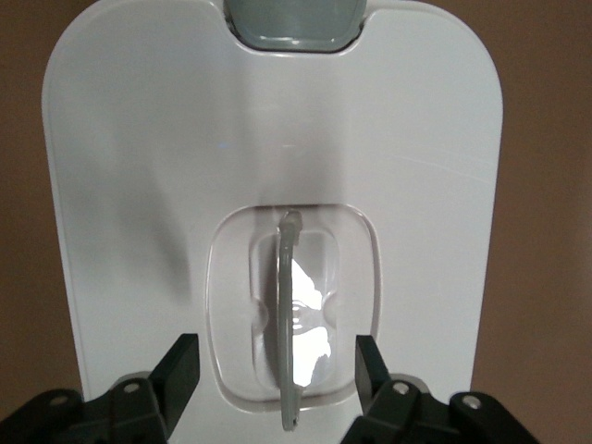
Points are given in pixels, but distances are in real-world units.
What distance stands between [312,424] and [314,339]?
60 millimetres

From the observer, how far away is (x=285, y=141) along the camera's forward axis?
17.7 centimetres

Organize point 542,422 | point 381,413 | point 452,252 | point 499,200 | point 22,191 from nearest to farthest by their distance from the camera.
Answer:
point 381,413 < point 452,252 < point 22,191 < point 499,200 < point 542,422

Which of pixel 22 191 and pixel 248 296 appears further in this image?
pixel 22 191

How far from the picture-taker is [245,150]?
176 mm

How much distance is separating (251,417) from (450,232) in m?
0.163

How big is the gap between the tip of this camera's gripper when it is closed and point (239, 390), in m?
0.065

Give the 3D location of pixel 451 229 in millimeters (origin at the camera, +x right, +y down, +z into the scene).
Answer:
(88, 2, 206)

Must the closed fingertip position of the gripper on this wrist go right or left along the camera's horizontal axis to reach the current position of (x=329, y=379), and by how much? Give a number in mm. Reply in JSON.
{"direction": "right", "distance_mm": 30}

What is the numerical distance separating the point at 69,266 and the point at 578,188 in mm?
475

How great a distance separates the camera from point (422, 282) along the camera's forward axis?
0.211m

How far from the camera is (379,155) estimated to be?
0.187 metres

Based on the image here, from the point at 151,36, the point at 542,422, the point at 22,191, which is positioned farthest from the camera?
the point at 542,422

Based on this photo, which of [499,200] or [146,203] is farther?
[499,200]

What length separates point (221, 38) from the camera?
6.32 inches

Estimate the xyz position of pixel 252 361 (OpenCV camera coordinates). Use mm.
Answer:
(-27, 78, 207)

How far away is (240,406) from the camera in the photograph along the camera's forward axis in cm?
21.4

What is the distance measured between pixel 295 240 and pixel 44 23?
274 mm

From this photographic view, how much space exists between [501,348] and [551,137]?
245 millimetres

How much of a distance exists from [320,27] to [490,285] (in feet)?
1.151

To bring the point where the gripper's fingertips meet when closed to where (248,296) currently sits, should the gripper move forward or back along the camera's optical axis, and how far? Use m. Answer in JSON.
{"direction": "forward", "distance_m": 0.032}

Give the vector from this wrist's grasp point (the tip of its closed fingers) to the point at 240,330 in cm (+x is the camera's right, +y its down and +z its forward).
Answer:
(-2.3, -0.3, 3.7)

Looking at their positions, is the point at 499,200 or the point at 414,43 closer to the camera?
the point at 414,43

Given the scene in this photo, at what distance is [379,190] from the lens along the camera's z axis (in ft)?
0.630

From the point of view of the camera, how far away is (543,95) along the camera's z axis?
1.179 ft

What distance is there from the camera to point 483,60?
18.4 centimetres

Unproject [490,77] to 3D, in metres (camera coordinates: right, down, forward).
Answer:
(0.101, -0.078, 0.187)
